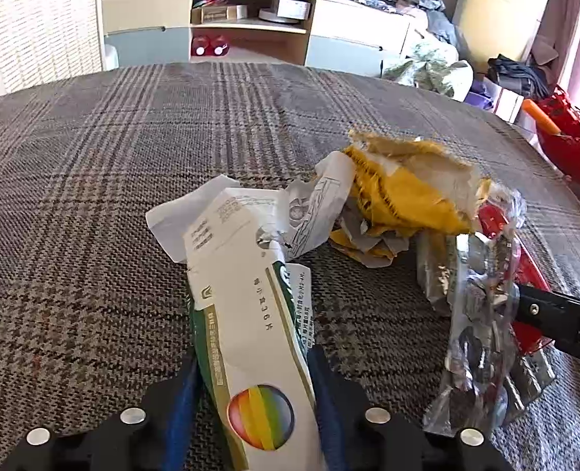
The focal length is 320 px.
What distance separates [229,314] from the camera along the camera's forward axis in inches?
4.24

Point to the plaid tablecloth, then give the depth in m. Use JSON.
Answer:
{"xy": [20, 250], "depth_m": 0.140}

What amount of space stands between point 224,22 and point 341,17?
493mm

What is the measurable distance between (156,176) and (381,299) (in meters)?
0.158

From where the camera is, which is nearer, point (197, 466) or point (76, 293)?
point (197, 466)

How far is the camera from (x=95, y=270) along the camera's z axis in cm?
14.3

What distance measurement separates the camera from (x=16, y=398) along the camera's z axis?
0.089 metres

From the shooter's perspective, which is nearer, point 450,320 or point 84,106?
point 450,320

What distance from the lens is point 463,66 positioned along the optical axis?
4.100 feet

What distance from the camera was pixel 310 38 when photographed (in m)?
1.223

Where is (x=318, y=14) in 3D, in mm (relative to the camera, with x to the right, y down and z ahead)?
(146, -942, 1142)

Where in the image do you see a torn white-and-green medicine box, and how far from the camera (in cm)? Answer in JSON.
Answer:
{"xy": [261, 366], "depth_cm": 9.4}

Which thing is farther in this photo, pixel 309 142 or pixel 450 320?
pixel 309 142

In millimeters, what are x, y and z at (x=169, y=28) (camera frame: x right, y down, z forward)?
(-461, -874, 1071)

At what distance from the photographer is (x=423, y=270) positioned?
0.557ft

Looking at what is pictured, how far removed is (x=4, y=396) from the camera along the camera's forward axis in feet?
0.287

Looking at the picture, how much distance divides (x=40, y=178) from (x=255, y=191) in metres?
0.172

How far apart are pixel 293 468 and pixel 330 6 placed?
1486 millimetres

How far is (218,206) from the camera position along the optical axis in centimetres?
13.8
